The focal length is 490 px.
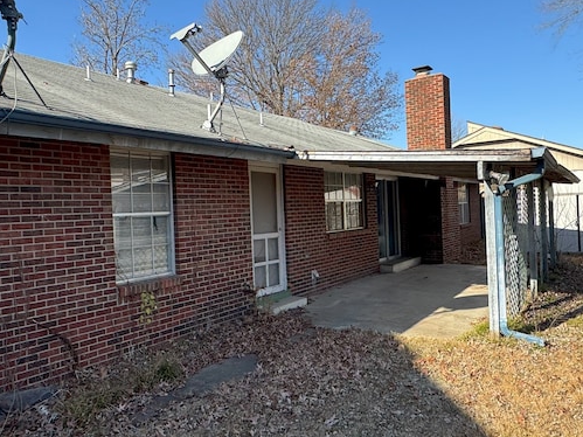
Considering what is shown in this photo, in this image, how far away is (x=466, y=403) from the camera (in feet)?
14.3

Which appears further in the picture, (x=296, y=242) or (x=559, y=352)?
(x=296, y=242)

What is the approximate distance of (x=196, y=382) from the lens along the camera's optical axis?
5.01 metres

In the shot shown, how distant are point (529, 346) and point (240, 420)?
12.2 ft

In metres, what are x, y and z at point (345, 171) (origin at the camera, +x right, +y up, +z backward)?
(1.16, 1.02, -10.59)

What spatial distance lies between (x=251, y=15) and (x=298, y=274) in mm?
22744

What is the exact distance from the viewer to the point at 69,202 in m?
5.00

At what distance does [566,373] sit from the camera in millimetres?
5024

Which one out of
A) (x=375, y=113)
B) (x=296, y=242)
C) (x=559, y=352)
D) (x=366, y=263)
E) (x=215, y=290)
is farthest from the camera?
(x=375, y=113)

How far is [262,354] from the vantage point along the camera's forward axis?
5.81 meters

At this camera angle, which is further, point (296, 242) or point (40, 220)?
point (296, 242)

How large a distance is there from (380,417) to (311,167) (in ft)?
19.2

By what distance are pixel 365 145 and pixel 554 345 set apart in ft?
23.9

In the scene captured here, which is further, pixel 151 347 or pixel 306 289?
pixel 306 289

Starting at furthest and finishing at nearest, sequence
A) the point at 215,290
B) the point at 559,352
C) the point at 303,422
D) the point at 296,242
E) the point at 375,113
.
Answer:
the point at 375,113, the point at 296,242, the point at 215,290, the point at 559,352, the point at 303,422

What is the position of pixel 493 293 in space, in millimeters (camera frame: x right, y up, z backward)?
(2544, -947, -6210)

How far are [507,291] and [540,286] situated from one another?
3.37 meters

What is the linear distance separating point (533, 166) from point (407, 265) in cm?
496

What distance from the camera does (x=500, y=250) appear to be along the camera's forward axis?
6.21 m

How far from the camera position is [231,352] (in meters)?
5.94

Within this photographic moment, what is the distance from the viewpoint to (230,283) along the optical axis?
7118 millimetres

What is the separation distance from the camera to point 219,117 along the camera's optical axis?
28.9 feet

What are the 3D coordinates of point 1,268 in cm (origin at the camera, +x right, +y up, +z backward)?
(-261, -45, -440)
